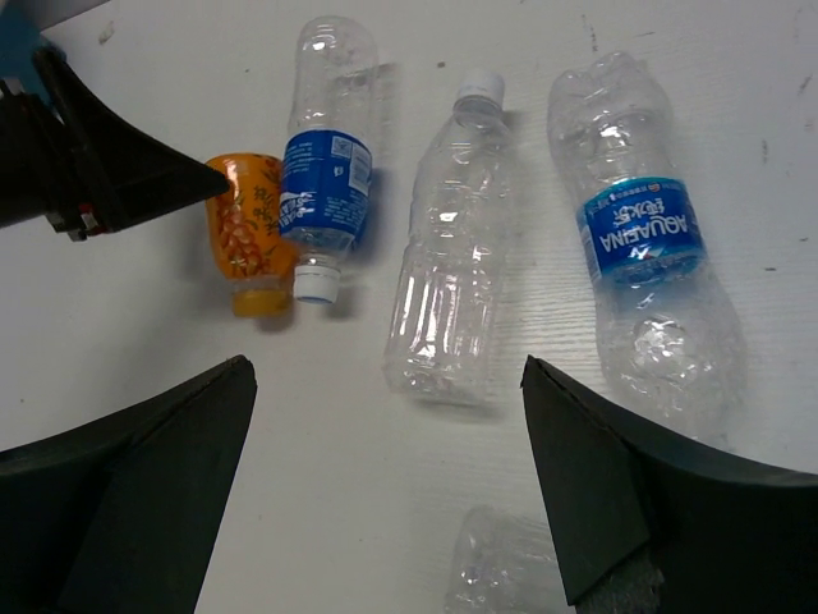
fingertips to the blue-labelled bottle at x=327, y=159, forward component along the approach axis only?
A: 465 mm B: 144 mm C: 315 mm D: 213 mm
D
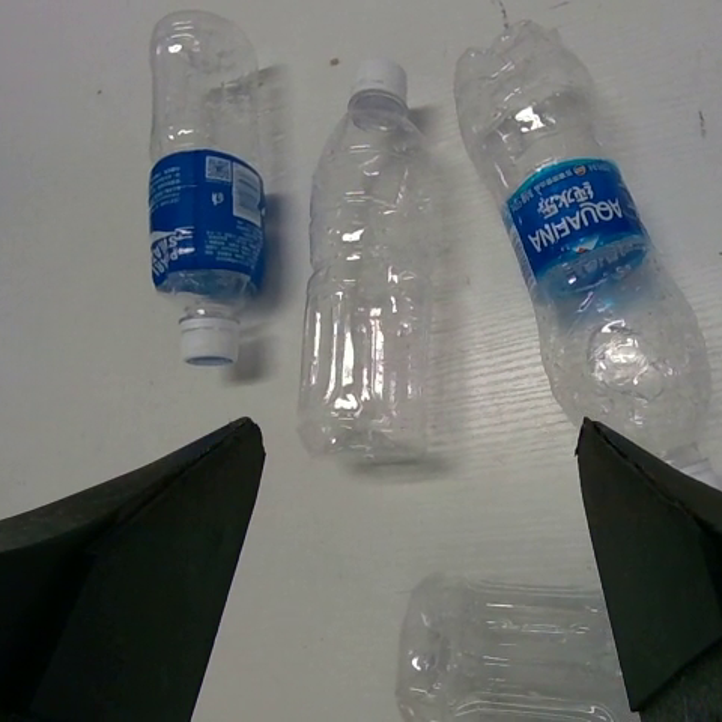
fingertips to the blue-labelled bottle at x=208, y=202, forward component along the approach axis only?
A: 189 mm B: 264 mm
A
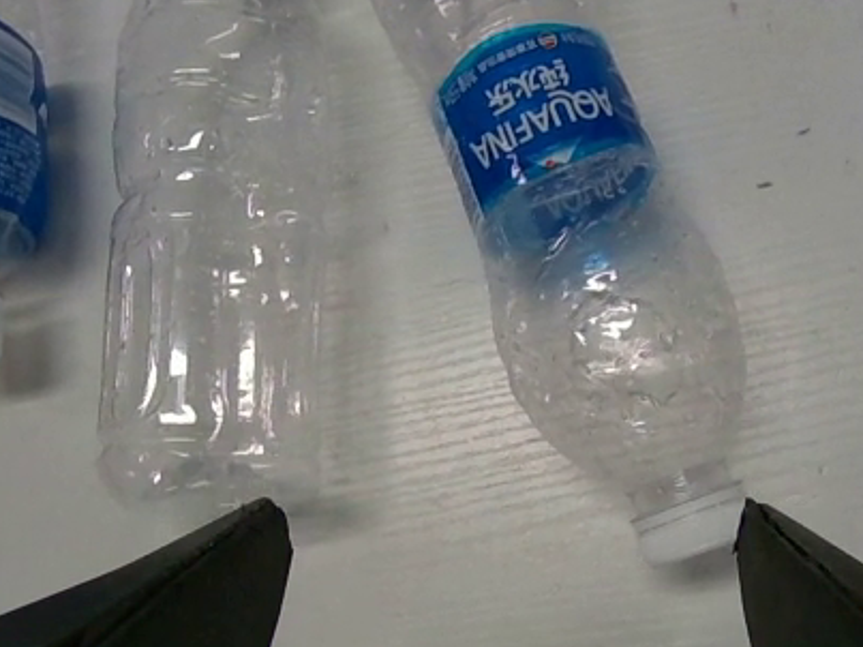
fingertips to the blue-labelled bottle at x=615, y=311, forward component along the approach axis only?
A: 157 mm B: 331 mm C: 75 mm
C
